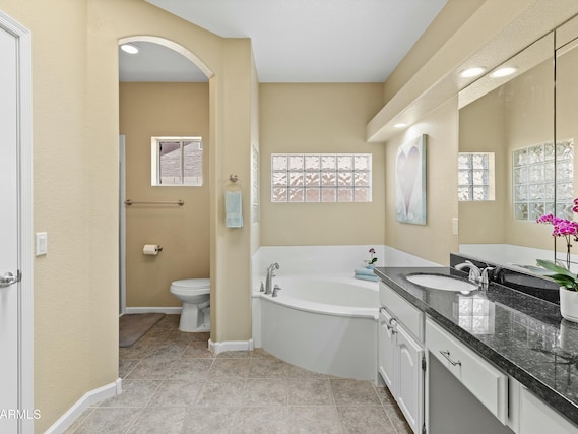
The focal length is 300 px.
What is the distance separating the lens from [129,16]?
80.7 inches

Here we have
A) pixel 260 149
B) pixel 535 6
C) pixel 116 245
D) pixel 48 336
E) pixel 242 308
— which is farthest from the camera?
pixel 260 149

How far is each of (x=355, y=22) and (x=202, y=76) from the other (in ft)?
6.02

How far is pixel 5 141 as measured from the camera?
4.48 feet

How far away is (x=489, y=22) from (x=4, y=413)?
2.85 meters

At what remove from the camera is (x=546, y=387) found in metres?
0.72

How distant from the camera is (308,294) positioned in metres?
3.22

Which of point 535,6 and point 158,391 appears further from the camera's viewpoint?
point 158,391

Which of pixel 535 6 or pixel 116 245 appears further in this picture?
pixel 116 245

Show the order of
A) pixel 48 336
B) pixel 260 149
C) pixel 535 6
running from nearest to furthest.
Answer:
pixel 535 6
pixel 48 336
pixel 260 149

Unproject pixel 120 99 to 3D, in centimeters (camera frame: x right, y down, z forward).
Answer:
(-198, -138, 350)

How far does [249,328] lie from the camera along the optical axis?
8.68 feet

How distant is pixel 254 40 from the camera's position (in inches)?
103

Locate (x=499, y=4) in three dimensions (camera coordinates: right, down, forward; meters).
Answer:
(0.94, -0.94, 1.31)

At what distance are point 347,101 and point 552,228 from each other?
8.50 ft

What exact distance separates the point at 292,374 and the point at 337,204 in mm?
1921

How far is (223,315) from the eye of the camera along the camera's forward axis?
2.62 metres

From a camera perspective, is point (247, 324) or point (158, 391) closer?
point (158, 391)

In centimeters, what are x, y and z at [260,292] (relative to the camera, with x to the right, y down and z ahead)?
(-26, 69, 275)

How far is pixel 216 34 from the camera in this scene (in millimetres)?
2529

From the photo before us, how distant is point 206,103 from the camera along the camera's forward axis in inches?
139

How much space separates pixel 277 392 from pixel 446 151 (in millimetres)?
2106

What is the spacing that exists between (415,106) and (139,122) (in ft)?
9.92
